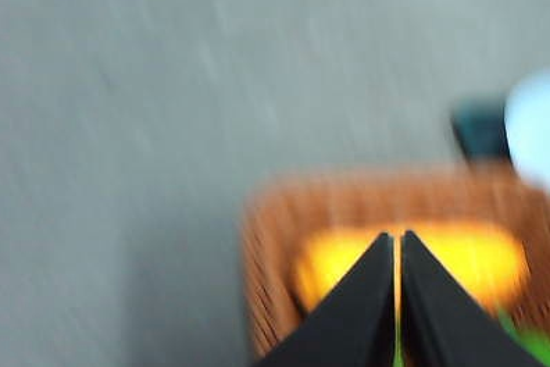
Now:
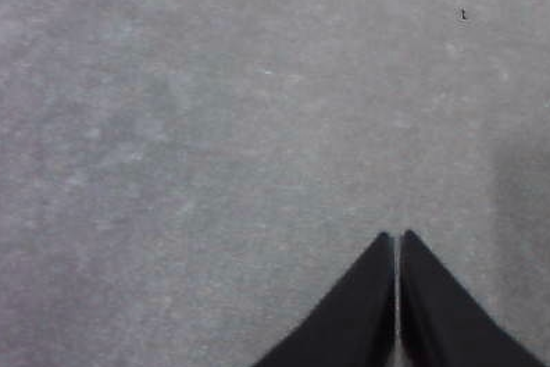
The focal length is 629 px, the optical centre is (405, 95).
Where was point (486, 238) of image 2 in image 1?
[106, 337]
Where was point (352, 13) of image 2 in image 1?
out of view
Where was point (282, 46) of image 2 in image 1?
out of view
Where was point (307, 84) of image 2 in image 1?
out of view
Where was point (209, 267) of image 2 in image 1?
out of view
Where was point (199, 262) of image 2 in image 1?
out of view
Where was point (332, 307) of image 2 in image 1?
on the gripper
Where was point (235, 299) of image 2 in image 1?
out of view
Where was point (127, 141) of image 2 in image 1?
out of view
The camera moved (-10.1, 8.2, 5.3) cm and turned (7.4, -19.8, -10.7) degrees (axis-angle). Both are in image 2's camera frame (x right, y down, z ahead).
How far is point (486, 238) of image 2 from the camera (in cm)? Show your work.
In image 1: (106, 337)
Lens distortion: small
Without the rotation = (106, 337) rotated by (-7.4, 19.8, 10.7) degrees = (290, 365)
Shift in x = 290 - 486 = -196 px
Pixels from centre = 290 - 405 = -115 px
Depth = (focal length · move right - pixels from centre · move ahead) / shift = (629 · (-10.1) - (-115) · 5.3) / (-196) = (-6352.9 - (-609.5)) / (-196) = -5743.4 / (-196) = 29.3 cm
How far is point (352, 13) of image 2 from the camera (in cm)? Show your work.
In image 1: out of view, so can't triangulate
Depth ≈ 46.3 cm
